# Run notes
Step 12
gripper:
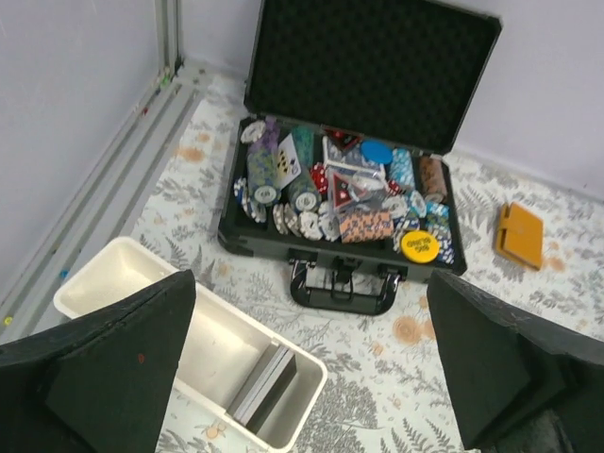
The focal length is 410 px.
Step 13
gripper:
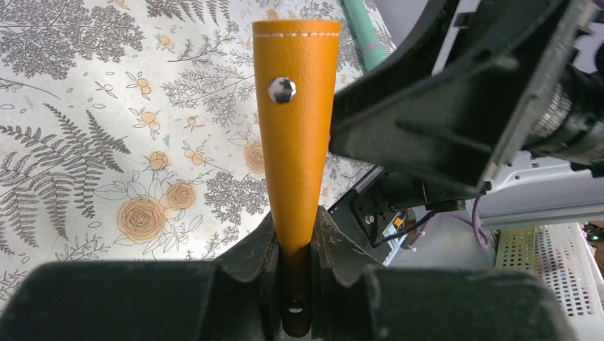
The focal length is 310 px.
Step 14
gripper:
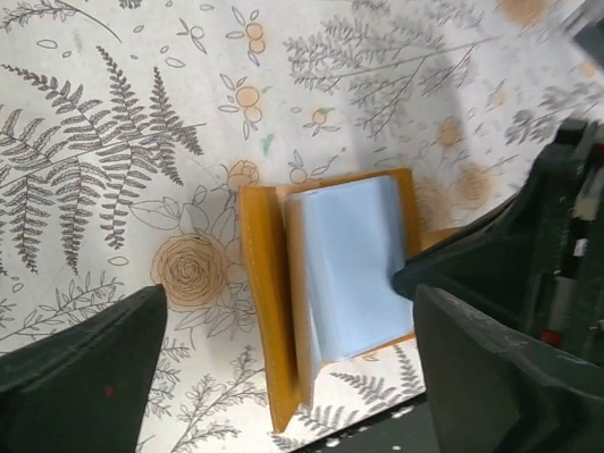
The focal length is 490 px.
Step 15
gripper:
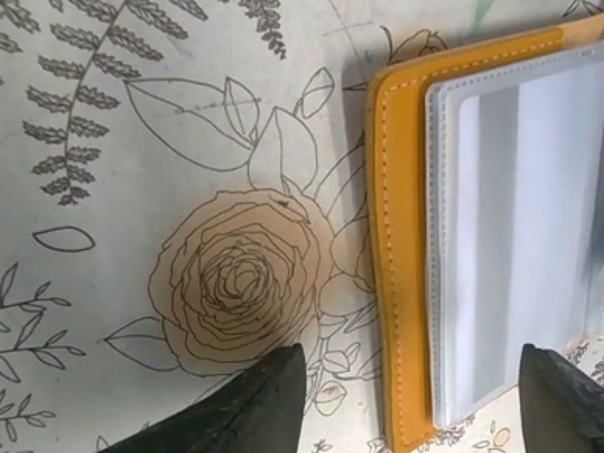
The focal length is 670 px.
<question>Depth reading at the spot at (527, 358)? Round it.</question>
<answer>13 centimetres</answer>
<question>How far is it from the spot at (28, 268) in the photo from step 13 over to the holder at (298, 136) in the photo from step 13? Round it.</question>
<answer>25 centimetres</answer>
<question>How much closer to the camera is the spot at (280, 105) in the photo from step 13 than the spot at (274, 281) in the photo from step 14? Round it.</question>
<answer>17 centimetres</answer>
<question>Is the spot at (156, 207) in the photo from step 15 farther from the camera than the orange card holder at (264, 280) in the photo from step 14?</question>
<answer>no</answer>
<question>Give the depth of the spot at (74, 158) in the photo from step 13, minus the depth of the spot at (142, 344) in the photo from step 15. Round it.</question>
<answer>12 centimetres</answer>
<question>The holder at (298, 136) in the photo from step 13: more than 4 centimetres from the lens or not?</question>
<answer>yes</answer>
